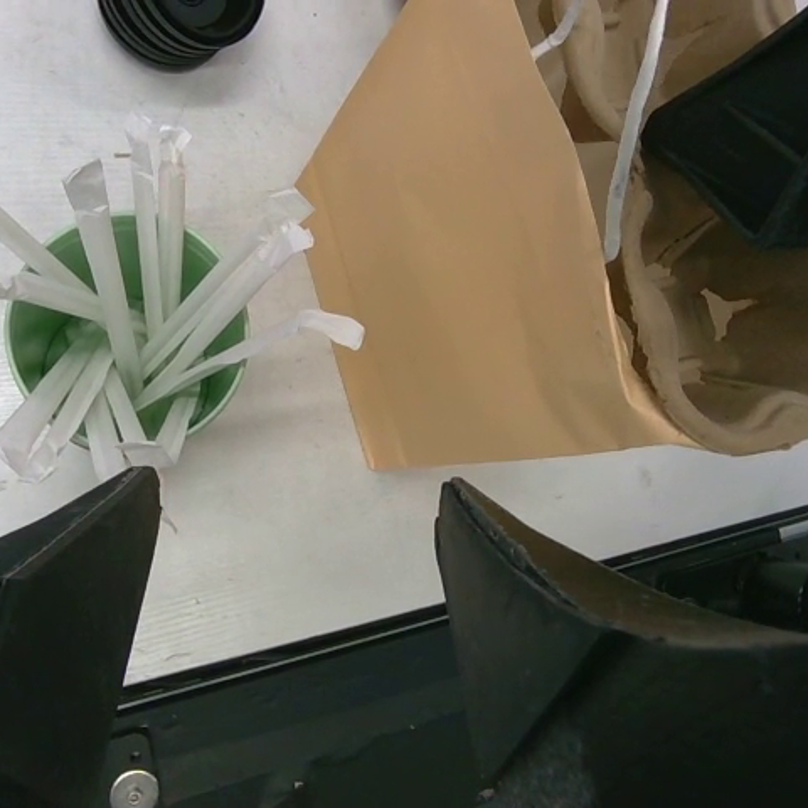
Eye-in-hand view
**Question:** Which lateral side of the fingertips, as seen in the photo, is the green cup at (36, 332) on?
**Answer:** Left

**Question:** Is it left or right that the brown pulp cup carrier at (746, 332) needs to move in order to be horizontally centred in the image?
**Answer:** Left

